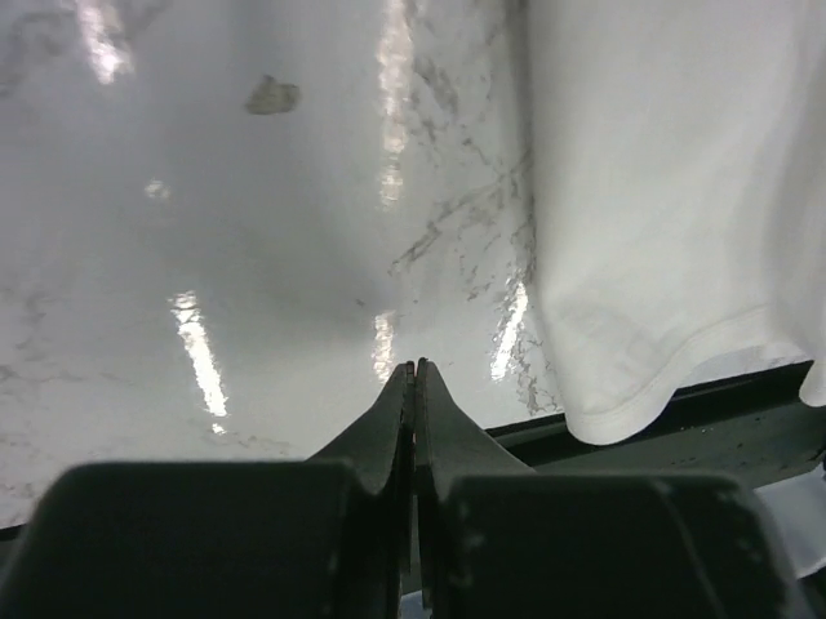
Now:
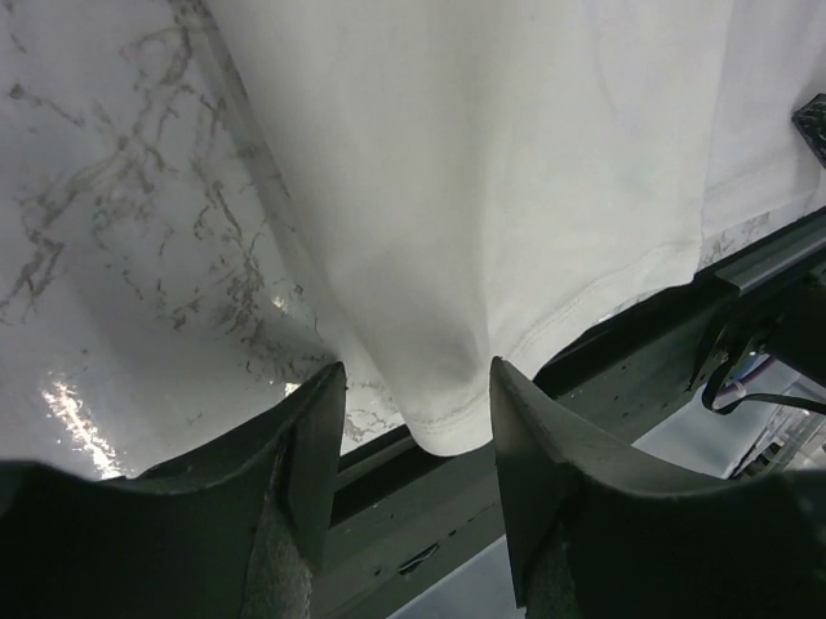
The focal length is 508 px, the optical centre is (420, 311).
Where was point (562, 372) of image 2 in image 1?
[700, 405]
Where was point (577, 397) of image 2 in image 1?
[707, 433]
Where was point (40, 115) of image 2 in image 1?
[470, 156]
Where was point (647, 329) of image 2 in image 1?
[790, 390]
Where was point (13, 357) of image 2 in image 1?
[382, 296]
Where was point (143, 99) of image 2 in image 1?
[525, 153]
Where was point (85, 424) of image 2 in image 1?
[391, 349]
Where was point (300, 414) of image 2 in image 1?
on the gripper
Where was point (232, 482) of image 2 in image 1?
on the gripper
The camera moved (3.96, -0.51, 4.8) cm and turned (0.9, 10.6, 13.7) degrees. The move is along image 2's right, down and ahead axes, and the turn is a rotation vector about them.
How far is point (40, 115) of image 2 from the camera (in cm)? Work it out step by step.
In image 1: (470, 156)
Lens distortion: small
Corrected for the turn = (470, 156) rotated by (-0.9, -10.6, -13.7) degrees = (339, 168)
Disparity in x = 339 - 40 = 299 px
Pixels from centre = 339 - 420 = -81 px
Depth = (focal length × move right - pixels from centre × move ahead) / disparity = (508 × 3.96 - (-81) × 4.8) / 299 = (2011.68 - (-388.8)) / 299 = 2400.48 / 299 = 8.0 cm
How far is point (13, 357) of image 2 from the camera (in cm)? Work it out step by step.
In image 1: (382, 296)
Lens distortion: small
Corrected for the turn = (382, 296) rotated by (-0.9, -10.6, -13.7) degrees = (284, 325)
Disparity in x = 284 - 13 = 271 px
Pixels from centre = 284 - 420 = -136 px
Depth = (focal length × move right - pixels from centre × move ahead) / disparity = (508 × 3.96 - (-136) × 4.8) / 271 = (2011.68 - (-652.8)) / 271 = 2664.48 / 271 = 9.8 cm
